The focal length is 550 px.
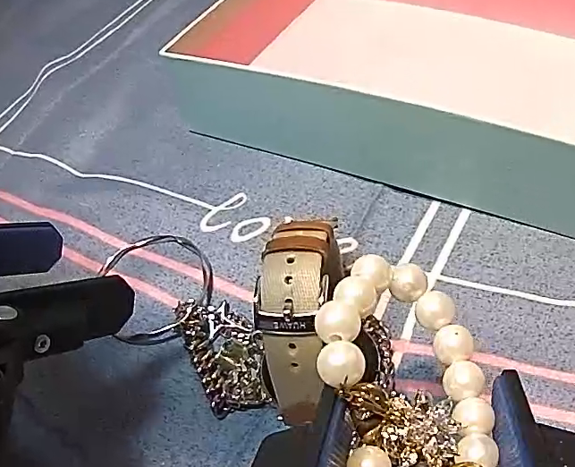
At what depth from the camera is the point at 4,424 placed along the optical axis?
103mm

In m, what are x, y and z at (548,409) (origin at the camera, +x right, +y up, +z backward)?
(0.080, -0.056, -0.154)

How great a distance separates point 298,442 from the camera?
9.3 centimetres

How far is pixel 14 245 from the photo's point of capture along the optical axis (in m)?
0.185

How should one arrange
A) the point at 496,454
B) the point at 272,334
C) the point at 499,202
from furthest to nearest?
the point at 499,202 > the point at 272,334 > the point at 496,454

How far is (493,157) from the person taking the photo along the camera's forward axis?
0.629ft

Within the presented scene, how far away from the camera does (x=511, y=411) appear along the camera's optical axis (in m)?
0.094

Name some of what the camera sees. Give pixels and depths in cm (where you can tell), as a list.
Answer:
- pearl bracelet (412,428)
- watch (291,329): 14.5 cm
- open box (403,132): 20.7 cm
- thin silver bangle (162,262)
- silver chain (220,360)

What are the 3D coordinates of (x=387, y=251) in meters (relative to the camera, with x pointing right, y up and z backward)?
(0.040, -0.007, -0.216)

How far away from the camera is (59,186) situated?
28.0 centimetres

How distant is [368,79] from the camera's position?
0.942ft

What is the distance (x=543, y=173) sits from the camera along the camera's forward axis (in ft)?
0.601

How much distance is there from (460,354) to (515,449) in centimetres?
3.8

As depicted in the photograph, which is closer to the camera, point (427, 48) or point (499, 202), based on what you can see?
point (499, 202)

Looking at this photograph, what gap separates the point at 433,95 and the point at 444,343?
0.180 meters

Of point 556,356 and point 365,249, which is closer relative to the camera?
point 556,356

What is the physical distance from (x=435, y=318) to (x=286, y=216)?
0.116 metres

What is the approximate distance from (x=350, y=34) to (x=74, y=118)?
17.9cm
